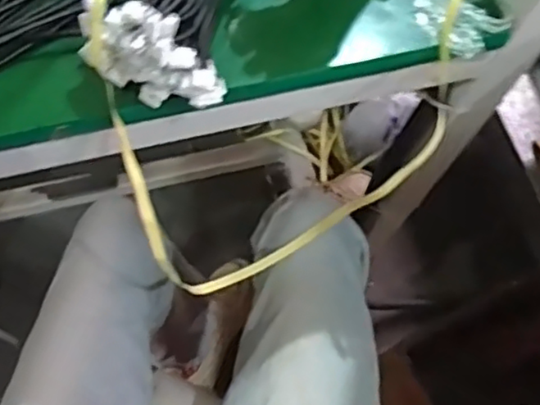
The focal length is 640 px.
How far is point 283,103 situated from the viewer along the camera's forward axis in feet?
1.505

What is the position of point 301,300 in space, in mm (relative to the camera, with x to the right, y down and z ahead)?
(25, 85, 587)

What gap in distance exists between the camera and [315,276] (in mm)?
591

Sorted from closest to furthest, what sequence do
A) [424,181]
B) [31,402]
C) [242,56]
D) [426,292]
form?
[242,56] < [31,402] < [424,181] < [426,292]

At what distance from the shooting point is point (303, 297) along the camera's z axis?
0.587 meters

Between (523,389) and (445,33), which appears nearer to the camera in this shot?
(445,33)

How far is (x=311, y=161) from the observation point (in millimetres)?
1173

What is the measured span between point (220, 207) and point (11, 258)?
402 millimetres

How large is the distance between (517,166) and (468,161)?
8.0 centimetres

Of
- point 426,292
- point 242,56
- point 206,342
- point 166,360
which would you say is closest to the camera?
point 242,56

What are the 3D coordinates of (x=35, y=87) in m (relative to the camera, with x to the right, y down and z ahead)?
(-0.155, -0.076, 0.405)

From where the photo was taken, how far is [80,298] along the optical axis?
57.6cm

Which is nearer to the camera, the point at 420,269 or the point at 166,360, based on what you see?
the point at 166,360

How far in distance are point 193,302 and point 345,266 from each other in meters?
0.401

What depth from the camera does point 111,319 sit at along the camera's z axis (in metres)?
0.579

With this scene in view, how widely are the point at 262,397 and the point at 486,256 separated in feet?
2.434

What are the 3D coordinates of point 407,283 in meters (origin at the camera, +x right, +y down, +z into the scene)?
(0.239, 0.140, 1.209)

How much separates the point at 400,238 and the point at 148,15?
3.183 feet

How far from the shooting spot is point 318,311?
57.6cm

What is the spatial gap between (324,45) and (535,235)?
794mm

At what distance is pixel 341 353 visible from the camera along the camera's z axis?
22.11 inches

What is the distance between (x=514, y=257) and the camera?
3.790 feet
